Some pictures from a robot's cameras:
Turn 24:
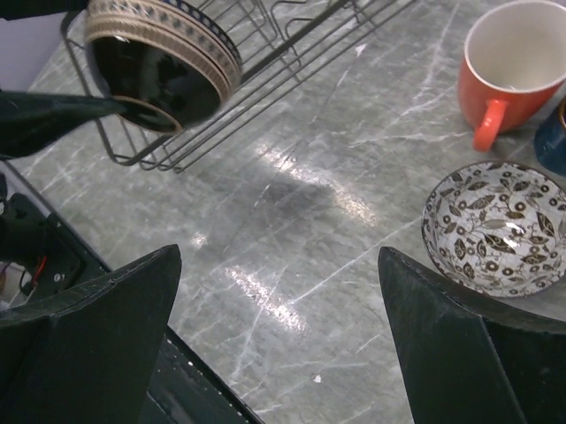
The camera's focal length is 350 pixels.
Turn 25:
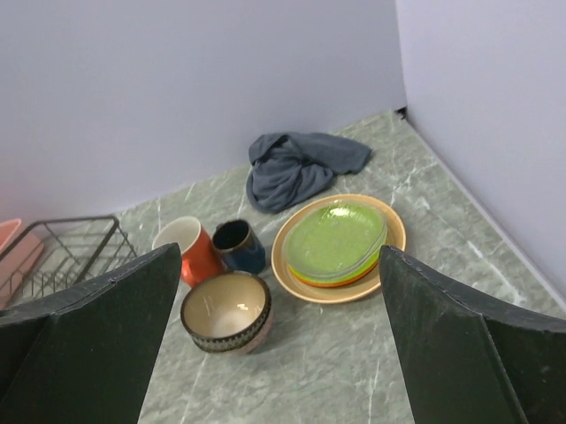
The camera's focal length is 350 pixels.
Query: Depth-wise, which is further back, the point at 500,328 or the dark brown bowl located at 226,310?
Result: The dark brown bowl located at 226,310
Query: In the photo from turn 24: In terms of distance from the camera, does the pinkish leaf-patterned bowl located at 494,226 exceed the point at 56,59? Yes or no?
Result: No
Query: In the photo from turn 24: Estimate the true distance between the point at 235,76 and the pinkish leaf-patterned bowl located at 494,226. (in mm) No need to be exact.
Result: ~272 mm
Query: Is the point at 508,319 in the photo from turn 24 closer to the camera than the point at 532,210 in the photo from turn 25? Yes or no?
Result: Yes
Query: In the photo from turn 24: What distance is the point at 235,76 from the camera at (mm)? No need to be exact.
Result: ~250 mm
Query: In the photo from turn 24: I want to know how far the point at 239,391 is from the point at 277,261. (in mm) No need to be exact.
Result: ~148 mm
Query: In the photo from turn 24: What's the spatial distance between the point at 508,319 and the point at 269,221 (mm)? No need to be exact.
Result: ~349 mm
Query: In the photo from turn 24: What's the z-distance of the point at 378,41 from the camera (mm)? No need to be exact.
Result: ~421 mm
